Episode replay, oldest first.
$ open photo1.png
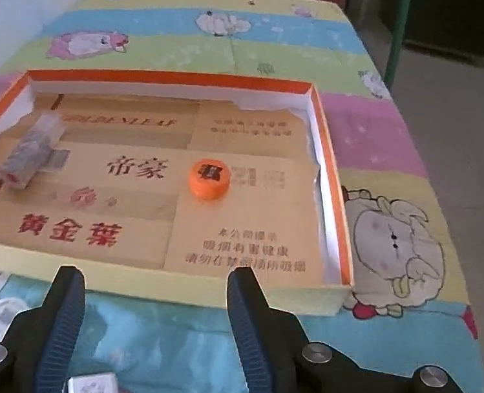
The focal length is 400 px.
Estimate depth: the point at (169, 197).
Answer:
290 millimetres.
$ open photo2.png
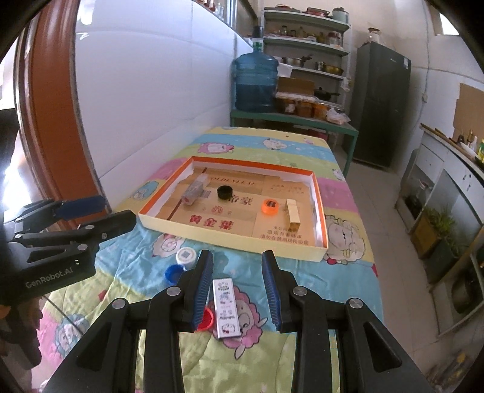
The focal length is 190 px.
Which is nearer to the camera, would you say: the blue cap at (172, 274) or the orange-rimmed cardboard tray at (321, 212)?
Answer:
The blue cap.
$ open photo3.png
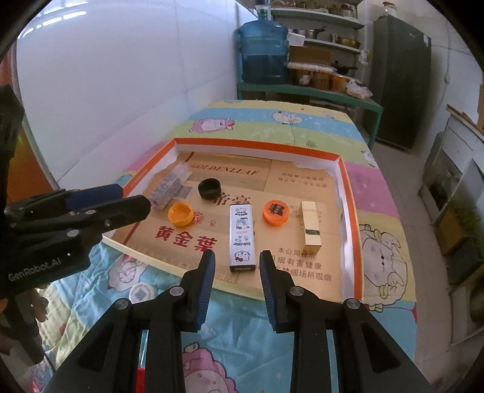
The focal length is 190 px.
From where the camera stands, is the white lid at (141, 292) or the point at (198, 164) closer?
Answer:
The white lid at (141, 292).
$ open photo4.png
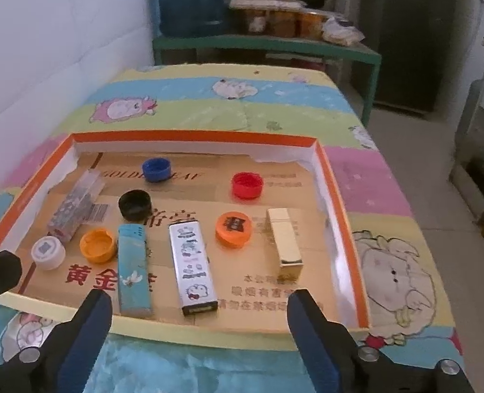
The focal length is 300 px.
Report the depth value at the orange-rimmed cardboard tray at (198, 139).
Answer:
335 millimetres.
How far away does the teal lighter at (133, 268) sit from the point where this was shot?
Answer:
207 millimetres.
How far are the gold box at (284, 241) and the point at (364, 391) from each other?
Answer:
166 millimetres.
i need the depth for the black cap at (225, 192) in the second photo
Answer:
370 millimetres.
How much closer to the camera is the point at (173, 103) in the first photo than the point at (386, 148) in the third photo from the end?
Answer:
1220 millimetres.
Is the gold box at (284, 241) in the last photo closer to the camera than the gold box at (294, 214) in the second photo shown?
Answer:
Yes.
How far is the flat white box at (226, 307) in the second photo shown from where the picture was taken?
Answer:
193 millimetres.
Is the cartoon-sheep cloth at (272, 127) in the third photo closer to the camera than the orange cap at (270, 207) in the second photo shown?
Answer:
No.
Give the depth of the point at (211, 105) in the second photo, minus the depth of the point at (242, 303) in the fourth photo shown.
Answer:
540 millimetres.
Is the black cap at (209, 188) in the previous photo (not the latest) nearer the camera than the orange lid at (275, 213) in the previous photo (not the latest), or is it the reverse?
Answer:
The orange lid.
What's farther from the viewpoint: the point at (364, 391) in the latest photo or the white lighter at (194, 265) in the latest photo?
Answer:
The white lighter at (194, 265) in the latest photo.
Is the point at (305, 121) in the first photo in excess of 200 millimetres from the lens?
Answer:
Yes.
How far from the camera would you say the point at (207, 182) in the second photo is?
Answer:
390 millimetres.
